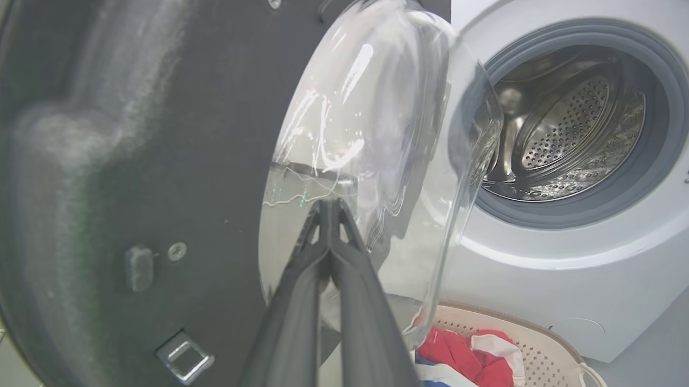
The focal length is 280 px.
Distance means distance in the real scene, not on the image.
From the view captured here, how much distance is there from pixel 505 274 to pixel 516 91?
0.504 m

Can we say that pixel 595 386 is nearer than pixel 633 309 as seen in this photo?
Yes

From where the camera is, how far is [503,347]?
53.4cm

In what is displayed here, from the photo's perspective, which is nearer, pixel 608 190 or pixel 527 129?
pixel 608 190

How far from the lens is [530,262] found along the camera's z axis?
1.777 ft

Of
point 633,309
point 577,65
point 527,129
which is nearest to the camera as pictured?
point 633,309

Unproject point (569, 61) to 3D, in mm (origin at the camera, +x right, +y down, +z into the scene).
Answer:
(563, -329, 668)

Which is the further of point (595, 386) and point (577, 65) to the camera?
point (577, 65)

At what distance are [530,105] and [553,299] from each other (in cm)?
50.6

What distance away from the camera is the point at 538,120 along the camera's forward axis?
76.3 cm

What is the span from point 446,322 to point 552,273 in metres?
0.225

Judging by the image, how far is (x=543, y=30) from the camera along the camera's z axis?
1.265ft

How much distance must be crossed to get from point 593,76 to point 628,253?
0.469 meters

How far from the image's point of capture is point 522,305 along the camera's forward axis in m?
0.587

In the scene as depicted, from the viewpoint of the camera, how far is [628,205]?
45.3cm

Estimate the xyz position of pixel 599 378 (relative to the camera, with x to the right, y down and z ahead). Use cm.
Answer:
(40.8, 29.8, 42.6)

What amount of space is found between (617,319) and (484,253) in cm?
30.0

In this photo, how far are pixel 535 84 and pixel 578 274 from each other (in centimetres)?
49.8

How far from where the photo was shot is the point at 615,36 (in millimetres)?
357

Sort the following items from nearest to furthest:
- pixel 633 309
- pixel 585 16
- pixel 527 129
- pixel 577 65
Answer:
pixel 585 16 < pixel 633 309 < pixel 577 65 < pixel 527 129

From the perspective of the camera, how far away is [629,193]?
445mm

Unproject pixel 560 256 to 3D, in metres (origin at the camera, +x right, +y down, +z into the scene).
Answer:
(0.413, 0.120, 0.526)

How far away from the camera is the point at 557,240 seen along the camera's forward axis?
51.5 cm
